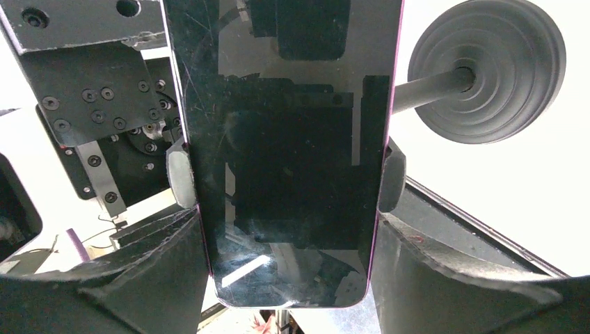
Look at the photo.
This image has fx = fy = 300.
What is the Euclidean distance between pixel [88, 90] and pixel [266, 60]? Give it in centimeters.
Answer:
roughly 10.6 centimeters
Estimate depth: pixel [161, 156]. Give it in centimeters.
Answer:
roughly 18.4 centimeters
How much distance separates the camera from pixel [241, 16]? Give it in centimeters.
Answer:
roughly 8.9 centimeters
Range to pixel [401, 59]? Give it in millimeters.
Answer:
roughly 293 millimeters
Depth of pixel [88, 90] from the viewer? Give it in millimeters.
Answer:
roughly 145 millimeters
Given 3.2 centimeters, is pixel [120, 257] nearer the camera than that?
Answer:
nope
